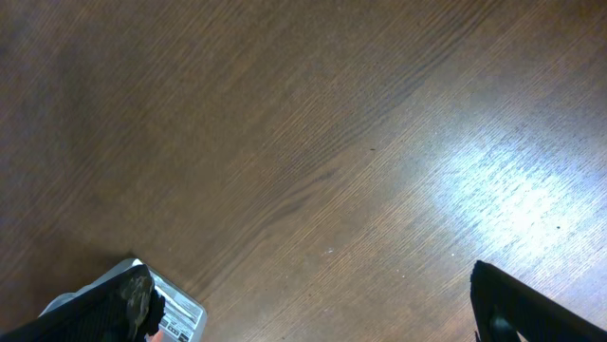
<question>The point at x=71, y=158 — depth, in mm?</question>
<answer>313 mm</answer>
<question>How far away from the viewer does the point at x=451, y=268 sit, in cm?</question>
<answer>33.9 cm</answer>
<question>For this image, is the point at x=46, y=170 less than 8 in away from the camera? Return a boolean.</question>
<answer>false</answer>
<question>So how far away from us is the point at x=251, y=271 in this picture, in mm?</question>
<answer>338 mm</answer>
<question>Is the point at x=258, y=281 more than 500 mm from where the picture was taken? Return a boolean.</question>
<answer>false</answer>
